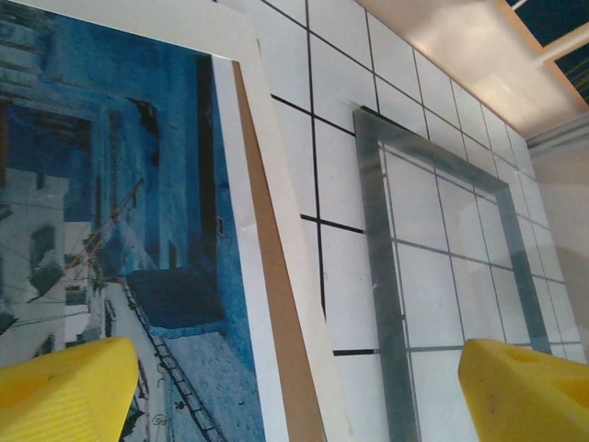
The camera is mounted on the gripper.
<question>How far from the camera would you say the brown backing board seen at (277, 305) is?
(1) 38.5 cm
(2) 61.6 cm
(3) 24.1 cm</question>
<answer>3</answer>
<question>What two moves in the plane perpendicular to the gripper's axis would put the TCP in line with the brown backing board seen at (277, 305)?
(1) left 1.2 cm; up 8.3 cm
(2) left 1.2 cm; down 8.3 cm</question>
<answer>2</answer>
